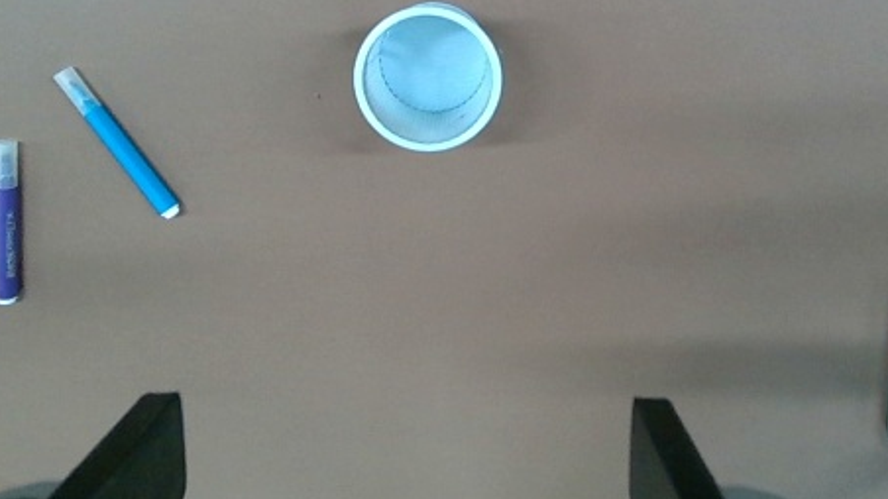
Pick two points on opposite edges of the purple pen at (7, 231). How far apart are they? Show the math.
Actual size ≈ 13.0 cm
Opposite edges: (7, 140), (7, 303)
Size in pixels = 303 - 140 = 163 px
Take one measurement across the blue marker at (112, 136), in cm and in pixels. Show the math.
Actual size ≈ 13.4 cm
Opposite edges: (62, 72), (175, 215)
Size in pixels = sqrt((175 - 62)^2 + (215 - 72)^2) = 182 px
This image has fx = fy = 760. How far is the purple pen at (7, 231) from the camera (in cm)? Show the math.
Depth = focal length * actual size / size in pixels = 760 * 13.0 / 163 = 60.6 cm
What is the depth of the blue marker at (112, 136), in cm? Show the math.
Depth = focal length * actual size / size in pixels = 760 * 13.4 / 182 = 56.0 cm
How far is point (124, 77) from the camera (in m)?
0.562
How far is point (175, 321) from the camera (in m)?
0.608
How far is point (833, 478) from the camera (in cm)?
64.2
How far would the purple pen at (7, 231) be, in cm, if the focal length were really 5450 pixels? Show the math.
Depth = focal length * actual size / size in pixels = 5450 * 13.0 / 163 = 434.7 cm
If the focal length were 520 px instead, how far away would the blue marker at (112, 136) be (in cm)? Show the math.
Depth = focal length * actual size / size in pixels = 520 * 13.4 / 182 = 38.3 cm
